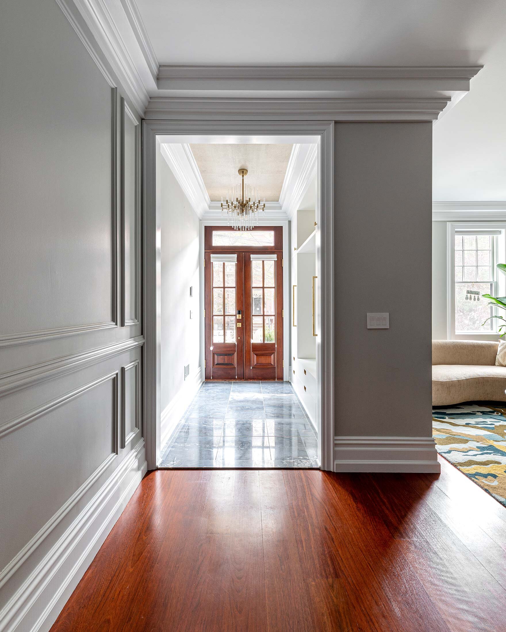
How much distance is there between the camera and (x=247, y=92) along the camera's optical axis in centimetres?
261

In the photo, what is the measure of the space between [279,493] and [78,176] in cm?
208

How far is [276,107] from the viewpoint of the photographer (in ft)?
8.94

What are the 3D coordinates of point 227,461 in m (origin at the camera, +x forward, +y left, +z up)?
(2.87, 0.19, -1.08)

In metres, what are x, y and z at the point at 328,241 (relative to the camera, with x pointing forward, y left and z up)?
(2.77, -0.54, 0.54)

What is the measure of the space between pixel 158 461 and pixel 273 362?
371 centimetres

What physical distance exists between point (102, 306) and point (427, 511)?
2133mm

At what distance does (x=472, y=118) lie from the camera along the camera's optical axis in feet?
10.9

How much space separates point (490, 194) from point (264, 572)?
577cm

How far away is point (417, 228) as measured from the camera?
2783mm

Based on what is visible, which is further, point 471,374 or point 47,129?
point 471,374

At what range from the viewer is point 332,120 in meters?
2.76

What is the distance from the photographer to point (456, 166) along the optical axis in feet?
14.6

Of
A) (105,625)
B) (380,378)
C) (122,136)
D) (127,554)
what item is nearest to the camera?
(105,625)

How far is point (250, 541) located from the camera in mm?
1907

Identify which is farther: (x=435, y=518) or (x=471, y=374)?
(x=471, y=374)

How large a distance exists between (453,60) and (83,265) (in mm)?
2623

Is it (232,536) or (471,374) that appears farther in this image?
(471,374)

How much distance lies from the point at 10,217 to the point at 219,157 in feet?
11.0

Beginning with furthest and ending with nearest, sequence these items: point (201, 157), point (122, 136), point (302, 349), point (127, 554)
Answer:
point (302, 349)
point (201, 157)
point (122, 136)
point (127, 554)

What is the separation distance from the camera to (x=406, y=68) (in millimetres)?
2557

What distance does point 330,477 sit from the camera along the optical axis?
105 inches

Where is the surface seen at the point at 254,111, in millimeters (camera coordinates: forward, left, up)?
(2750, -13, 1463)
